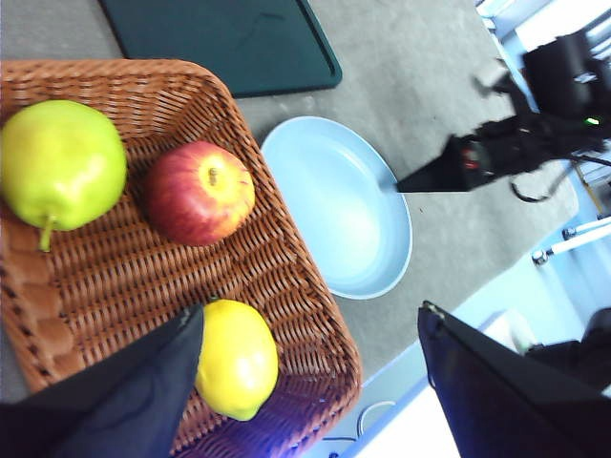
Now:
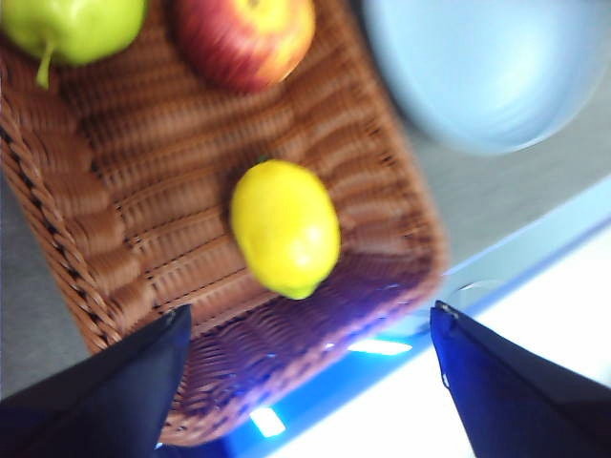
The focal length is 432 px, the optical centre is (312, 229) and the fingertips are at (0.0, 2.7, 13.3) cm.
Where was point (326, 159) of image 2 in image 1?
[258, 296]
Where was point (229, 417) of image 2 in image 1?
out of view
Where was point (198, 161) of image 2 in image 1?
[152, 303]
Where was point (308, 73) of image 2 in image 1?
[245, 230]
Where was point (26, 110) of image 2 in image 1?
[21, 267]
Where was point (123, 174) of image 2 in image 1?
[88, 318]
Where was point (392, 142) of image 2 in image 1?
[314, 280]
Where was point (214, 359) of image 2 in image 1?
out of view
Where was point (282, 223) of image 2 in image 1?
[234, 351]
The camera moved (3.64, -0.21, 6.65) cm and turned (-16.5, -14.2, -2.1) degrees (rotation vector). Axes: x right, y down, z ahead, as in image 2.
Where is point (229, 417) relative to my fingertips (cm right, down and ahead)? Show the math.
Match in image 1: out of view, so can't triangulate
Depth by eye: about 20.1 cm
Right of the camera = (x - centre x) * depth / focal length = (229 - 312) * 20.1 / 432 = -3.9 cm
Down from the camera = (y - centre y) * depth / focal length = (417 - 229) * 20.1 / 432 = 8.7 cm
Offset = (right, down, depth) - fingertips = (-3.9, 8.7, 20.1) - (0.0, 2.7, 13.3) = (-3.9, 6.0, 6.8) cm
Would the fingertips close on that exact spot? no
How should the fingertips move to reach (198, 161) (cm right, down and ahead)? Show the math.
Match in image 1: (152, 303)
Lens distortion: small
With the camera's turn undone = (152, 303) rotated by (16.5, 14.2, 2.1) degrees = (267, 173)
Parallax in x = 267 - 198 = 69 px
Pixels from centre = 267 - 312 = -45 px
Depth = (focal length * move right - pixels from centre * move ahead) / parallax = (432 * 3.64 - (-45) * 6.65) / 69 = (1572.48 - (-299.25)) / 69 = 1871.73 / 69 = 27.1 cm
Right of the camera = (x - centre x) * depth / focal length = (198 - 312) * 27.1 / 432 = -7.2 cm
Down from the camera = (y - centre y) * depth / focal length = (161 - 229) * 27.1 / 432 = -4.3 cm
Offset = (right, down, depth) - fingertips = (-7.2, -4.3, 27.1) - (0.0, 2.7, 13.3) = (-7.2, -7.0, 13.8) cm
Would the fingertips close on that exact spot? no
